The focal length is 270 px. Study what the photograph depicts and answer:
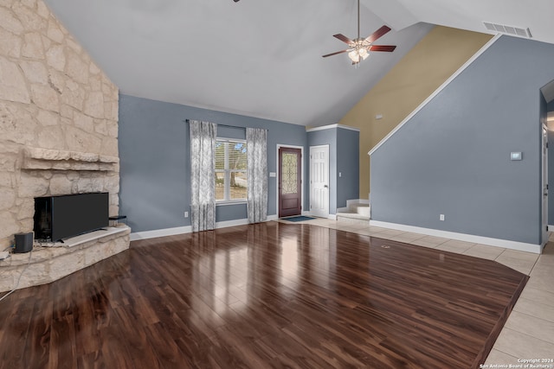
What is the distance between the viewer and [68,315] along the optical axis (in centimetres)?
243

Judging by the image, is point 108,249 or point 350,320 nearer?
point 350,320

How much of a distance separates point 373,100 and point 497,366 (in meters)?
7.41

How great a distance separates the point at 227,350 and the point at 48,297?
2221 mm

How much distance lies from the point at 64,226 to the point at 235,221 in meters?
3.63

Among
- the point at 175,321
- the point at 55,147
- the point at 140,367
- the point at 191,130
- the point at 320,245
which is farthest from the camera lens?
the point at 191,130

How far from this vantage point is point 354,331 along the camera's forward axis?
2.16m

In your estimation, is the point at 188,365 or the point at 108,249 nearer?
the point at 188,365

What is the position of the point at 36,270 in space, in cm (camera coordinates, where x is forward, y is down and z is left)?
(313, 102, 282)

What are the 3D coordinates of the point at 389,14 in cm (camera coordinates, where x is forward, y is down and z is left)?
(552, -353, -232)

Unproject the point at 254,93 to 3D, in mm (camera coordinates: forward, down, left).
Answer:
(6164, -2100, 530)

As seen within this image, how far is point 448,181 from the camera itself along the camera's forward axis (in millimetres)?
5246

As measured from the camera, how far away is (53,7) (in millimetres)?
3590

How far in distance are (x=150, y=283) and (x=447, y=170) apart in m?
5.49

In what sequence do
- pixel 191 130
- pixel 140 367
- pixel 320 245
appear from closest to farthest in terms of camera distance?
pixel 140 367
pixel 320 245
pixel 191 130

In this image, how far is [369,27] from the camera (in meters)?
5.89

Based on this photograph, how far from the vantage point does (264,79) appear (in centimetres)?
589

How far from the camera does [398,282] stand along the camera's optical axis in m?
3.17

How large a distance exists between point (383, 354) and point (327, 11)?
5471mm

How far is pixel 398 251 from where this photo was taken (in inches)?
173

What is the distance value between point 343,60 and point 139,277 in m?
6.09

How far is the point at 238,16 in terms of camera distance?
440 centimetres

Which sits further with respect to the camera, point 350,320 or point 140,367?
point 350,320
